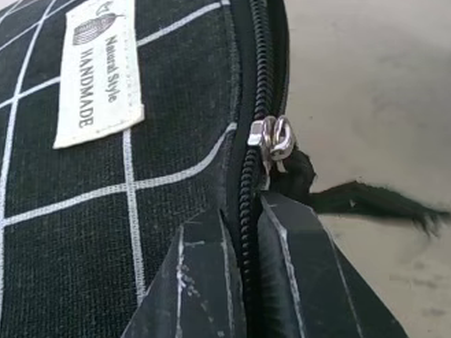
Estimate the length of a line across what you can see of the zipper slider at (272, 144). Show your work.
True size: about 1.1 cm
Opposite edges: (262, 119), (284, 172)
Apparent size = sqrt((284 - 262)^2 + (172 - 119)^2) = 57 px
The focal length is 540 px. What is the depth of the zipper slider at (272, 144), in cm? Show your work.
Depth = focal length * true size / apparent size = 540 * 1.1 / 57 = 10.4 cm
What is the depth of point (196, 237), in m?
0.08
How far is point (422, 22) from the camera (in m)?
0.26
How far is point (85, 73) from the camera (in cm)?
14.3
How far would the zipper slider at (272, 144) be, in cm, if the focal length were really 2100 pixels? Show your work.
Depth = focal length * true size / apparent size = 2100 * 1.1 / 57 = 40.5 cm
